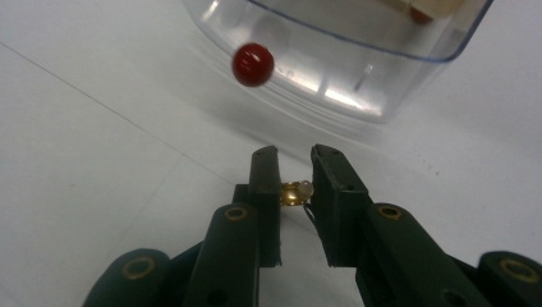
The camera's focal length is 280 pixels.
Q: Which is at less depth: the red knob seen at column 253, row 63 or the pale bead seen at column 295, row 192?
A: The pale bead.
